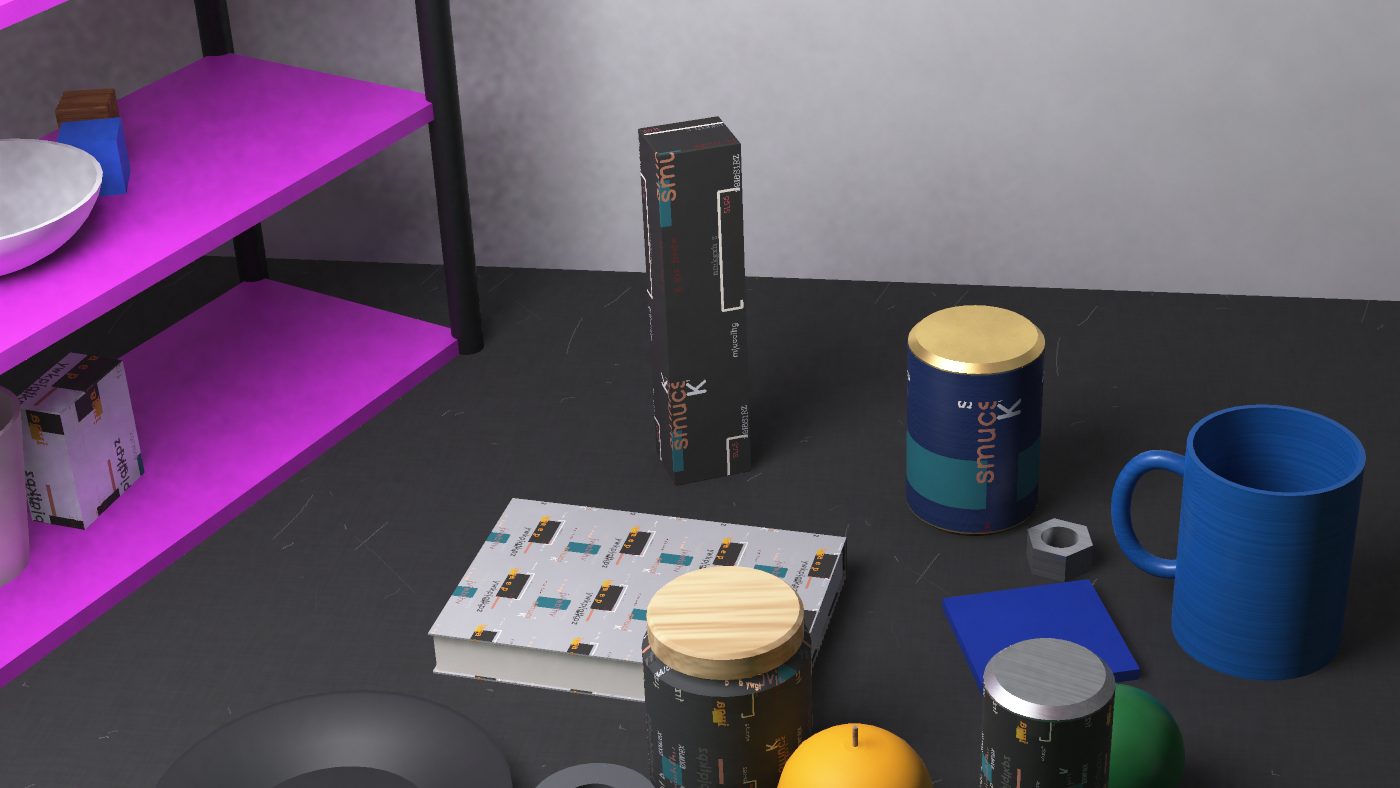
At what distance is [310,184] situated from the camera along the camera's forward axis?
1.242 meters

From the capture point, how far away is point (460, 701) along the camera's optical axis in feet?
3.599

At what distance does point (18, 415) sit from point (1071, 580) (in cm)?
56.8

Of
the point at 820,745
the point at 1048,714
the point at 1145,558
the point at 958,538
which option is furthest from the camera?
the point at 958,538

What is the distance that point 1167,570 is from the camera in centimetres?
112.4

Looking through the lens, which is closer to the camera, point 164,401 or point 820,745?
point 820,745

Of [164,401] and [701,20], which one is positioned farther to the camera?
[701,20]

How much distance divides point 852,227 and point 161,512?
52.5 centimetres

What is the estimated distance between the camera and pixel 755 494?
49.31 inches

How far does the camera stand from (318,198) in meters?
1.562

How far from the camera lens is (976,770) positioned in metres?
1.036

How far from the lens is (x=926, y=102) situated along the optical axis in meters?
1.452

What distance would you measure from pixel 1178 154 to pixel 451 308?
19.30 inches

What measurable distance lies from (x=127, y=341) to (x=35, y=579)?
291 millimetres

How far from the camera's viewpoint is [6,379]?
140.5 cm

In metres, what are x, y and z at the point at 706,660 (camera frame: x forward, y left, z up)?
(0.959, -0.003, -0.118)

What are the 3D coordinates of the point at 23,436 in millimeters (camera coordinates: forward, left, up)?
(1206, 375, -24)
